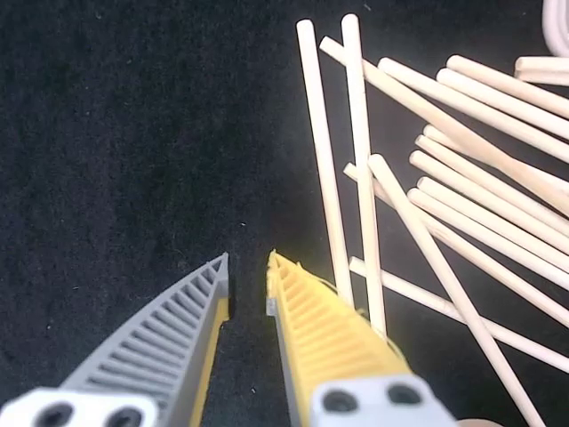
In this image, is point (x=168, y=363) over 60 mm away from the camera? yes
What margin of depth does point (x=415, y=286) have over point (x=296, y=274) (mm)? 33
What depth would a depth sensor at the camera report for point (x=479, y=403) (mm)? 163
